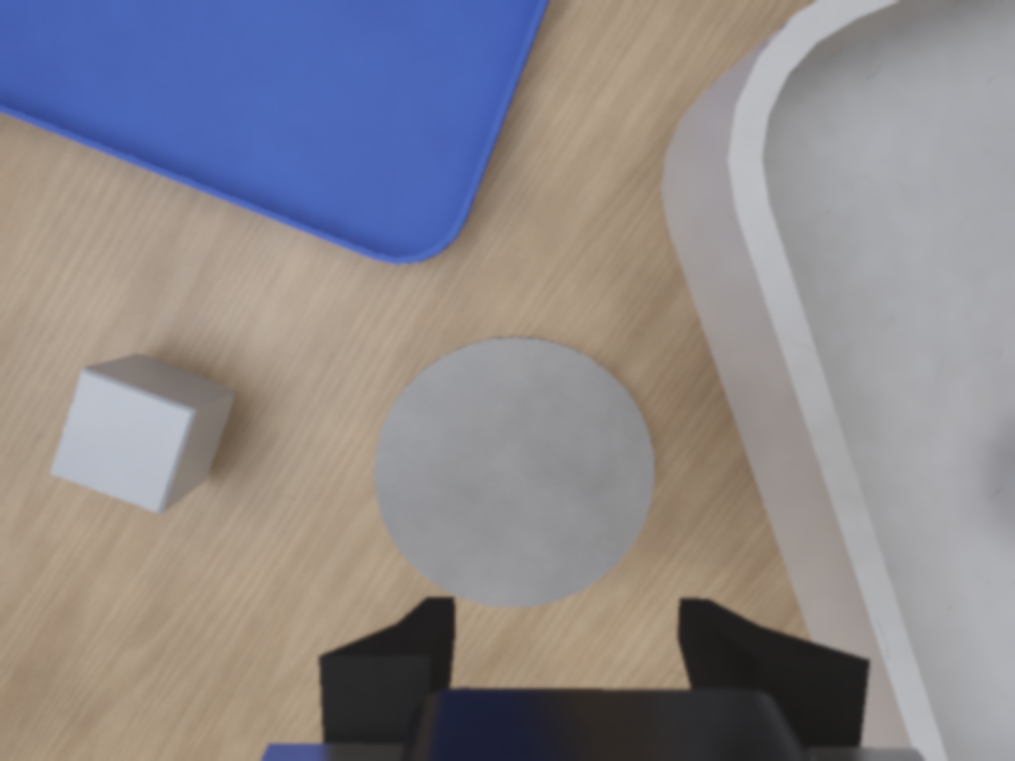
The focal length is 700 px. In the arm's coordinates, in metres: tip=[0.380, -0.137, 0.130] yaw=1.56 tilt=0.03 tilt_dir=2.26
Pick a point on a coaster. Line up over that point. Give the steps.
Coaster: pixel (514, 472)
Where the gripper would land: (537, 468)
Offset right in the image ≈ -0.008 m
Offset up in the image ≈ -0.001 m
Image right, in the arm's axes = (cos(yaw), sin(yaw)) = (cos(1.56), sin(1.56)) = (0.011, 1.000)
Image up, in the arm's axes = (-sin(yaw), cos(yaw)) = (-1.000, 0.011)
Move = offset right × image right + offset up × image up = -0.008 × (0.011, 1.000) + (-0.001) × (-1.000, 0.011) = (0.001, -0.008) m
New position = tip + move = (0.380, -0.137) + (0.001, -0.008) = (0.381, -0.145) m
Length of the move = √(0.001² + (-0.008)²) = 0.008 m
Lined up already (within 0.02 m)? 0.008 < 0.02, so yes
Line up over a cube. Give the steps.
Cube: pixel (141, 431)
Where the gripper would land: (537, 468)
Offset right in the image ≈ -0.117 m
Offset up in the image ≈ 0.020 m
Image right, in the arm's axes = (cos(yaw), sin(yaw)) = (cos(1.56), sin(1.56)) = (0.011, 1.000)
Image up, in the arm's axes = (-sin(yaw), cos(yaw)) = (-1.000, 0.011)
Move = offset right × image right + offset up × image up = -0.117 × (0.011, 1.000) + 0.020 × (-1.000, 0.011) = (-0.021, -0.117) m
New position = tip + move = (0.380, -0.137) + (-0.021, -0.117) = (0.359, -0.254) m
Length of the move = √((-0.021)² + (-0.117)²) = 0.119 m
Lined up already (within 0.02 m)? 0.119 ≥ 0.02, so no
